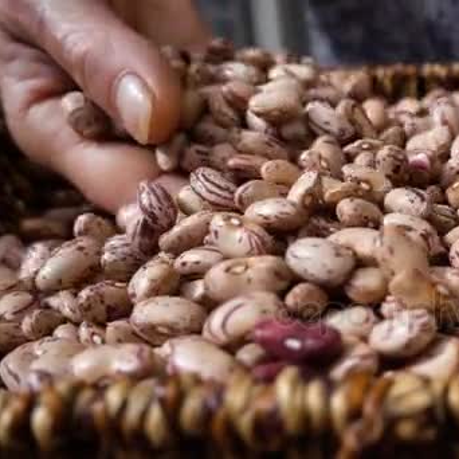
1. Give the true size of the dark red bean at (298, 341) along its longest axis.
Best guess, 14 millimetres.
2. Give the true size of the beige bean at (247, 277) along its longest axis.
Best guess, 14 millimetres.
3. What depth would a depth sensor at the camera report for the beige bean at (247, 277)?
I'd estimate 236 millimetres.
